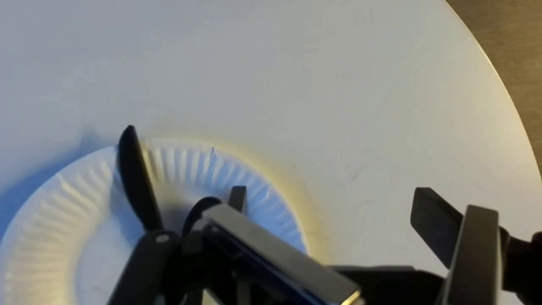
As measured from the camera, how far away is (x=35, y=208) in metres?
0.213

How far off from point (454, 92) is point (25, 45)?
334 mm

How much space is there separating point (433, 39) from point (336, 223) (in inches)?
6.98

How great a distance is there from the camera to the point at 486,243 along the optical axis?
10.1 cm

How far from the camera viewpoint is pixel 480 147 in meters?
0.289

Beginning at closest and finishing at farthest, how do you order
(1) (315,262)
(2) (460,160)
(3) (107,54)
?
1. (1) (315,262)
2. (3) (107,54)
3. (2) (460,160)

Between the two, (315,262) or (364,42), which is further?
(364,42)

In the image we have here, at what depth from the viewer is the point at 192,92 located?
232 millimetres

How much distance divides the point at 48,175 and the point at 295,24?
0.214m

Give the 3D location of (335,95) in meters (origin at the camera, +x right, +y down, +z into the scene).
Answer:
(0.051, -0.048, 0.254)

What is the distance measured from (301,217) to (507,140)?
210 mm

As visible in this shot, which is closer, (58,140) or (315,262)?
(315,262)

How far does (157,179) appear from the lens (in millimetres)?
238

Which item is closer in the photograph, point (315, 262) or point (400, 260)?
point (315, 262)

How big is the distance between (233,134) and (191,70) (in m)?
0.057

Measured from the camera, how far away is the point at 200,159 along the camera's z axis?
241 millimetres

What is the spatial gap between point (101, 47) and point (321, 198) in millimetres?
203

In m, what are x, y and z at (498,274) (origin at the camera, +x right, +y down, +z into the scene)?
(0.062, 0.033, 0.085)

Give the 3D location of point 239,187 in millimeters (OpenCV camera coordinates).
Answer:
(-16, 16, 148)

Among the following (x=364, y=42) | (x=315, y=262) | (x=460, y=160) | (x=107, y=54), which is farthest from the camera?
(x=460, y=160)

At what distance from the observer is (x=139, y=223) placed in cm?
24.1

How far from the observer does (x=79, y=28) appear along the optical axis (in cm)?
21.3

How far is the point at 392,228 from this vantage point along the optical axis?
0.939 ft
